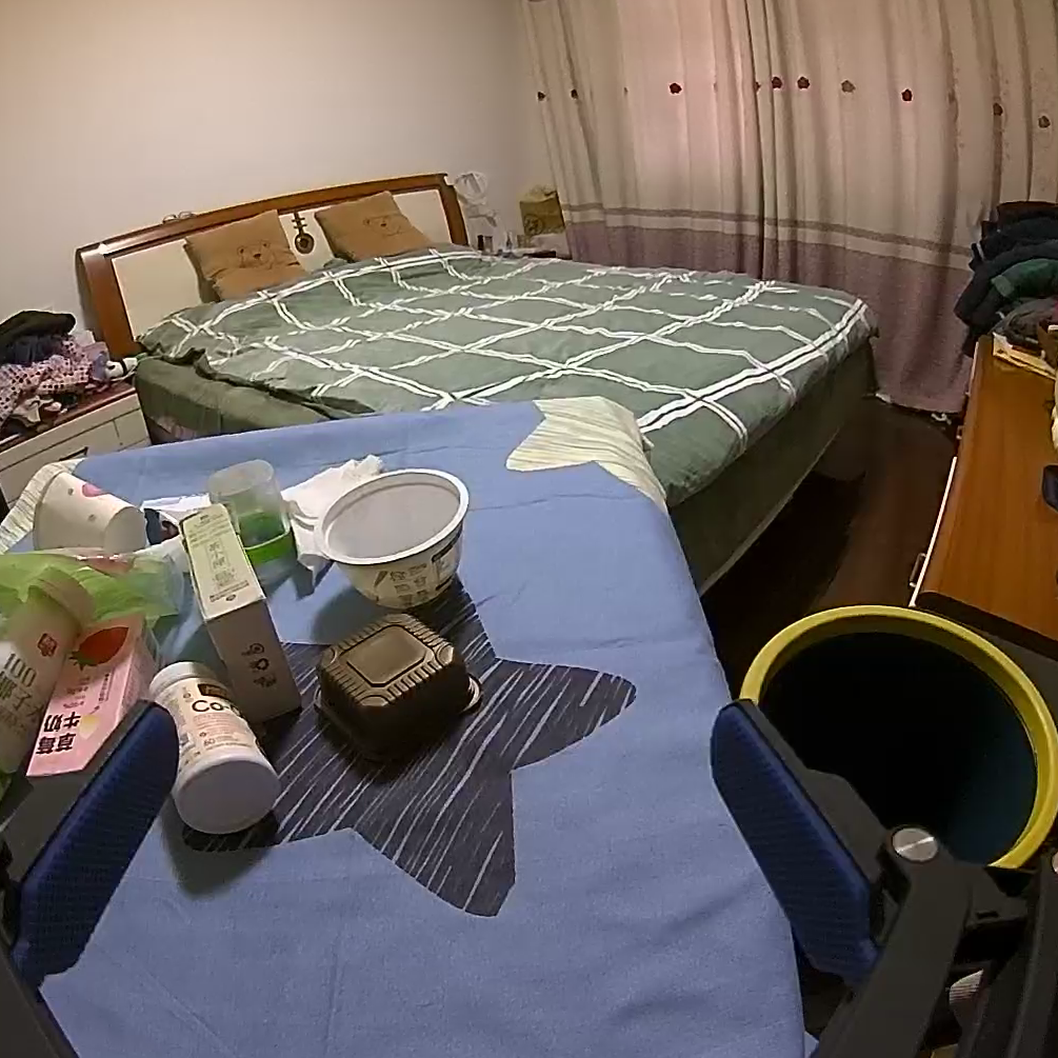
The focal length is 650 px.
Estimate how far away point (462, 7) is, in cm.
277.3
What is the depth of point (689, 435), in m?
1.01
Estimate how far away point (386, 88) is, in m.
2.72
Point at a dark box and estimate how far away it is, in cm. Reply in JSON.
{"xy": [392, 697], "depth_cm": 29.2}
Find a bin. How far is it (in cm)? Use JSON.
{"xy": [906, 735], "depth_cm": 38.7}
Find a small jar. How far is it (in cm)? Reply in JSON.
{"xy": [218, 749], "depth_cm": 25.2}
